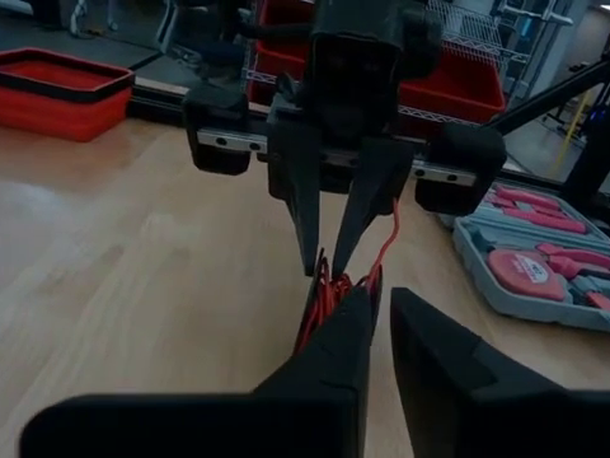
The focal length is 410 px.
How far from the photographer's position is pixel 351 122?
239 mm

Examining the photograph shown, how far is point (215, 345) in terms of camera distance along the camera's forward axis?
0.235 metres

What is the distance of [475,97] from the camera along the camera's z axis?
1892mm

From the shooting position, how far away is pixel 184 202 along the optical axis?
361 millimetres

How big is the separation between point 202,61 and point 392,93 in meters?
2.871

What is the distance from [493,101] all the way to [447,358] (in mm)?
2039

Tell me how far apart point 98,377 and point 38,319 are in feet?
0.172

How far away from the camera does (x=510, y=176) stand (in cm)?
57.2

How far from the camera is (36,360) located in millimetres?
207

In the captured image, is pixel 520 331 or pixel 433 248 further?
pixel 433 248

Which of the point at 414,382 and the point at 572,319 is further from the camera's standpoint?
the point at 572,319

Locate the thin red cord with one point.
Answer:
(329, 291)

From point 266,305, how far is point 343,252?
0.089 metres

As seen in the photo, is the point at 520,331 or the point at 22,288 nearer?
the point at 22,288

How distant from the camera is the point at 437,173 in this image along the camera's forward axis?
9.32 inches

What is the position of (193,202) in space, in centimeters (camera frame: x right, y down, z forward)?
(-9.5, -2.2, 36.4)

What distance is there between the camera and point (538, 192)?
514mm

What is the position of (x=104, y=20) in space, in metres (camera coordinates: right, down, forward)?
(-2.012, -2.102, 4.335)
